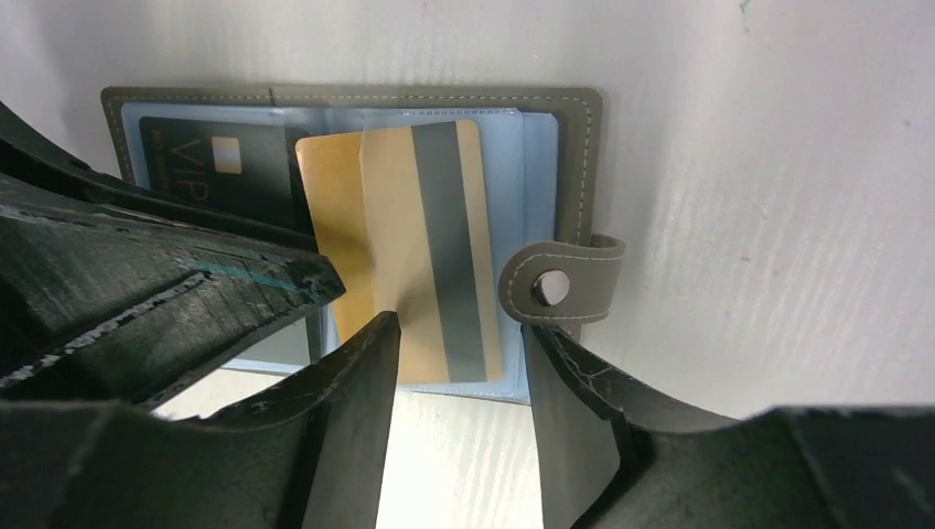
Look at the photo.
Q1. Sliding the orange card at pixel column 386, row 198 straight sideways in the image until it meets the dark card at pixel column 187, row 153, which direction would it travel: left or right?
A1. left

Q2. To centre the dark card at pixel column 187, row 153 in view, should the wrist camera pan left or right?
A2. left

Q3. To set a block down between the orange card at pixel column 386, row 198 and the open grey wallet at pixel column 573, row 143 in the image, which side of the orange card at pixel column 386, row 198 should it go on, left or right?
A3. right

